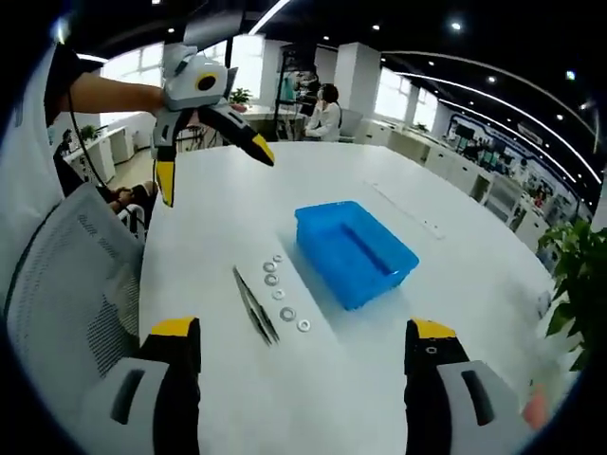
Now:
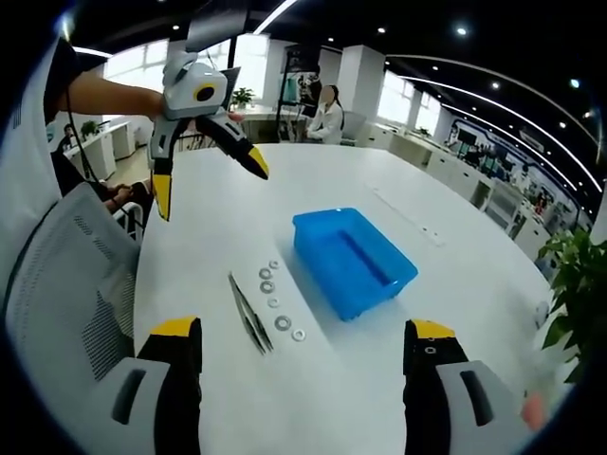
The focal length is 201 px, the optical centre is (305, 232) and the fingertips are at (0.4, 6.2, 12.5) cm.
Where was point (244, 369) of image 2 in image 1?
[249, 361]
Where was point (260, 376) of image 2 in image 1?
[264, 368]
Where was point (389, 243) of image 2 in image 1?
[390, 234]
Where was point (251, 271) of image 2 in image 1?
[255, 265]
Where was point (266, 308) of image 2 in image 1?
[271, 300]
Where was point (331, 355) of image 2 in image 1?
[335, 345]
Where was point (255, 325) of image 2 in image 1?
[261, 316]
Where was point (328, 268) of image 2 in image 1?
[331, 261]
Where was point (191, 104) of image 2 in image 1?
[193, 94]
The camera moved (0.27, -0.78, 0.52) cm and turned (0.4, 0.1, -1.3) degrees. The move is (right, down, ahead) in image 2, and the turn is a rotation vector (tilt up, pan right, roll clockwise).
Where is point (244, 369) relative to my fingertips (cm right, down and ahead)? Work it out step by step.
Same point in image 1: (249, 361)
Lens distortion: too large to triangulate
Depth ≈ 16.4 cm
Right of the camera ≈ -6.2 cm
Down from the camera ≈ 14.0 cm
Offset = (right, down, depth) - fingertips = (-6.2, 14.0, 16.4) - (0.4, 6.2, 12.5) = (-6.6, 7.8, 3.9) cm
Between the fingers? no
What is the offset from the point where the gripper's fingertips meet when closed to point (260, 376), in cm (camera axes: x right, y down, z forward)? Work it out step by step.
Same point in image 1: (264, 368)
Lens distortion: too large to triangulate
Depth ≈ 16.1 cm
Right of the camera ≈ -4.5 cm
Down from the camera ≈ 14.6 cm
Offset = (right, down, depth) - fingertips = (-4.5, 14.6, 16.1) - (0.4, 6.2, 12.5) = (-4.9, 8.4, 3.6) cm
Between the fingers? no
